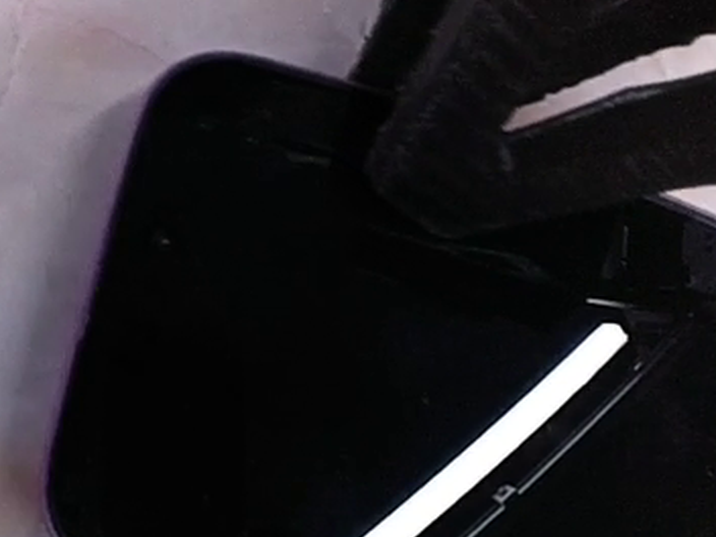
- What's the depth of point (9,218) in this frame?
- 0.11 m.
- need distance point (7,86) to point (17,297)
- 0.04 m.
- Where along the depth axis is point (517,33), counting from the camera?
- 0.07 m.
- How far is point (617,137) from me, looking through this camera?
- 0.08 m.
